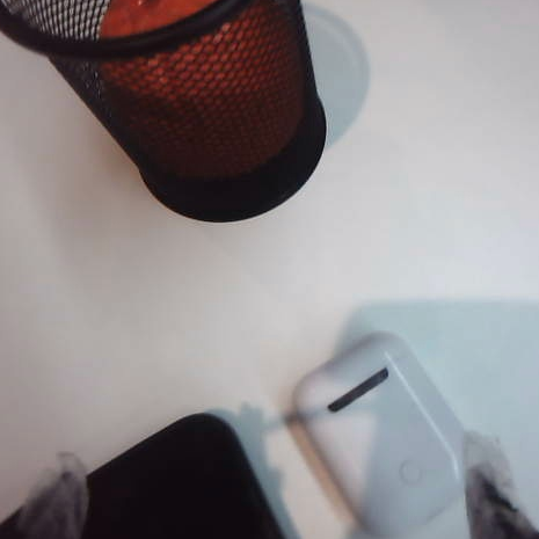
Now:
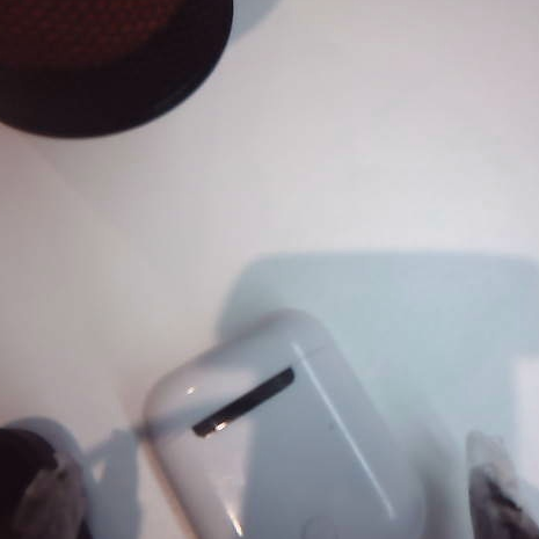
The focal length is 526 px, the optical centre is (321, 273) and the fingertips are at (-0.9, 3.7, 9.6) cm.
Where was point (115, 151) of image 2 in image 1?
[255, 228]
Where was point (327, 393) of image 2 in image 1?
[409, 384]
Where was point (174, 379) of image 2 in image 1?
[309, 378]
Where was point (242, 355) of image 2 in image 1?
[353, 362]
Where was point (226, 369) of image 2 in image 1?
[344, 371]
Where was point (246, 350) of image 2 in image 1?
[355, 359]
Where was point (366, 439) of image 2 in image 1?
[437, 414]
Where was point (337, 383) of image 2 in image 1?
[416, 378]
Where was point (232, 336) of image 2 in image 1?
[345, 350]
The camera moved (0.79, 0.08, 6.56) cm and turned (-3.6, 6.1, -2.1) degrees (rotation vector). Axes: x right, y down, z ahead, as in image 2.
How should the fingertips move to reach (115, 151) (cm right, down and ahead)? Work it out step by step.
In image 1: (255, 228)
Lens distortion: small
With the camera's turn undone = (255, 228) rotated by (3.6, -6.1, 2.1) degrees = (199, 190)
Parallax in x = 199 − 115 = 84 px
Pixels from centre = 199 − 321 = -122 px
Depth = (focal length × move right − pixels from centre × move ahead) / parallax = (526 × 0.79 − (-122) × 6.56) / 84 = (415.54 − (-800.32)) / 84 = 1215.86 / 84 = 14.5 cm
Right of the camera = (x − centre x) × depth / focal length = (115 − 321) × 14.5 / 526 = -5.7 cm
Down from the camera = (y − centre y) × depth / focal length = (151 − 273) × 14.5 / 526 = -3.4 cm
From the fingertips = (right, down, depth) − fingertips = (-5.7, -3.4, 14.5) − (-0.9, 3.7, 9.6) = (-4.8, -7.1, 4.9) cm
Is that point where the fingertips would close? no
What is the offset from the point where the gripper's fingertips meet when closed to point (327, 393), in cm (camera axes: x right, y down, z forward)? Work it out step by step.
In image 1: (409, 384)
Lens distortion: small
With the camera's turn undone = (409, 384) rotated by (3.6, -6.1, 2.1) degrees = (348, 351)
Parallax in y = 351 − 393 = -42 px
Pixels from centre = 351 − 273 = 78 px
Depth = (focal length × move down − pixels from centre × move ahead) / parallax = (526 × 0.08 − 78 × 6.56) / (-42) = (42.08 − 511.68) / (-42) = -469.6 / (-42) = 11.2 cm
Right of the camera = (x − centre x) × depth / focal length = (327 − 321) × 11.2 / 526 = 0.1 cm
Down from the camera = (y − centre y) × depth / focal length = (393 − 273) × 11.2 / 526 = 2.6 cm
From the fingertips = (right, down, depth) − fingertips = (0.1, 2.6, 11.2) − (-0.9, 3.7, 9.6) = (1.0, -1.1, 1.6) cm
Is that point where the fingertips would close? no
